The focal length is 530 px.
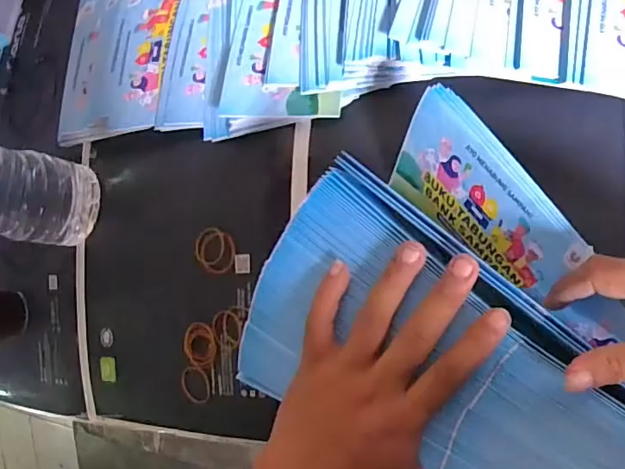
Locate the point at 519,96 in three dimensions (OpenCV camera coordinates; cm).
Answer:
(15.3, -11.0, 38.0)

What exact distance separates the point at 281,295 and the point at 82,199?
1.038 feet

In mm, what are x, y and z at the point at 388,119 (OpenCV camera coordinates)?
(57, -93, 422)

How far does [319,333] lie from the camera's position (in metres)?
0.305

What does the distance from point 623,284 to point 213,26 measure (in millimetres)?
428

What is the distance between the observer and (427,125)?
344 mm

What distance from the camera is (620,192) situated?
0.344 meters

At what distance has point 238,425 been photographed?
0.470 meters

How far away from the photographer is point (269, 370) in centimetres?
34.2

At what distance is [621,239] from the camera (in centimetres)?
34.2

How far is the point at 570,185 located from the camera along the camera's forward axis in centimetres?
36.3

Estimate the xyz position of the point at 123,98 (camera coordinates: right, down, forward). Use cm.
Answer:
(-19.8, -13.5, 49.9)

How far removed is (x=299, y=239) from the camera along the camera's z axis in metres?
0.330

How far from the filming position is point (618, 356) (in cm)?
23.2
